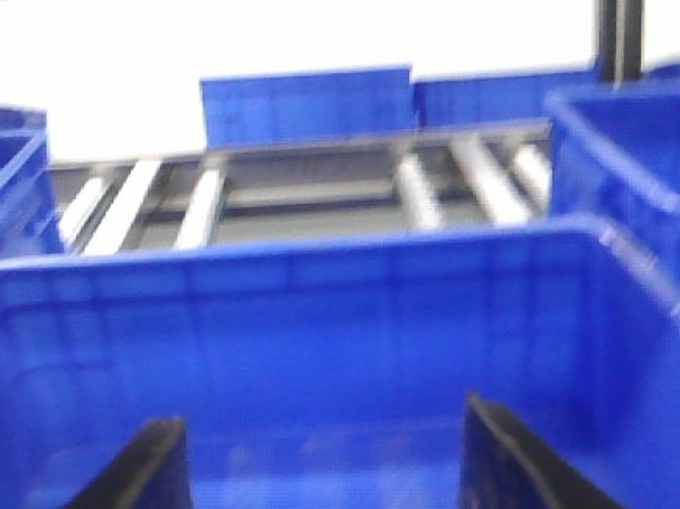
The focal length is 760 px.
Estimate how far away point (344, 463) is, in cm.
54.9
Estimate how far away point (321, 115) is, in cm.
156.9
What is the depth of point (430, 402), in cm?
56.6
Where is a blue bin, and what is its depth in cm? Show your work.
Location: (346, 103)
Edges: (205, 114), (410, 101)
Apparent size = √((410 − 205)² + (114 − 101)²) = 205 px
True size ≈ 41.9 cm
Depth = focal length × true size ÷ apparent size = 760 × 41.9 ÷ 205 = 155.3 cm
